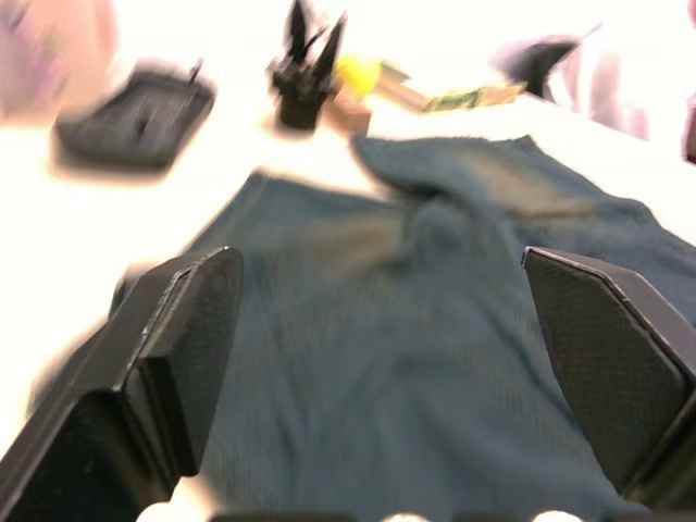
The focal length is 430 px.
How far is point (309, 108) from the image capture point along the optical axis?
45.3cm

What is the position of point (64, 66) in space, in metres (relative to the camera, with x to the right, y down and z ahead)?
(-0.251, -0.172, 0.379)

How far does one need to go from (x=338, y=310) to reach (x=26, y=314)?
0.534 ft

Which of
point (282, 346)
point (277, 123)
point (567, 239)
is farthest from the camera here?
point (277, 123)

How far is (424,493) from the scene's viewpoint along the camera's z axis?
17.4cm

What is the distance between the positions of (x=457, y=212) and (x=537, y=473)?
0.217 m

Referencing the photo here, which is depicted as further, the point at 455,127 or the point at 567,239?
the point at 455,127

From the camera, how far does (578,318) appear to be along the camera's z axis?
0.079 m

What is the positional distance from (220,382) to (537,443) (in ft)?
0.580

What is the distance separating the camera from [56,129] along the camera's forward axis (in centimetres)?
35.1

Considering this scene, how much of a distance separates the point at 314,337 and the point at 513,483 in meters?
0.115

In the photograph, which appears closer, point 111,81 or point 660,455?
point 660,455

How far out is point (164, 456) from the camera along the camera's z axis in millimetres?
65

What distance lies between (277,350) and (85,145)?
247 mm

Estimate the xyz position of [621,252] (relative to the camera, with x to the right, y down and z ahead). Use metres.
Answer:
(0.232, -0.006, 0.357)

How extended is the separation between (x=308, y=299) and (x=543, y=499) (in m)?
0.150

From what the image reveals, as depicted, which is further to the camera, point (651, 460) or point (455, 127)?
point (455, 127)

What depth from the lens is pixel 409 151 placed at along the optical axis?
45.1 centimetres

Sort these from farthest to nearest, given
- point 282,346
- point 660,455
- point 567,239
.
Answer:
point 567,239 → point 282,346 → point 660,455

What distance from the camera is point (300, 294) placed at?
25.5cm

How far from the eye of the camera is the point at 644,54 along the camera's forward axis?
790mm

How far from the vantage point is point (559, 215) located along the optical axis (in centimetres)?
39.2

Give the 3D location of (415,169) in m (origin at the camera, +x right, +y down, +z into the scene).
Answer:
(0.068, -0.088, 0.414)
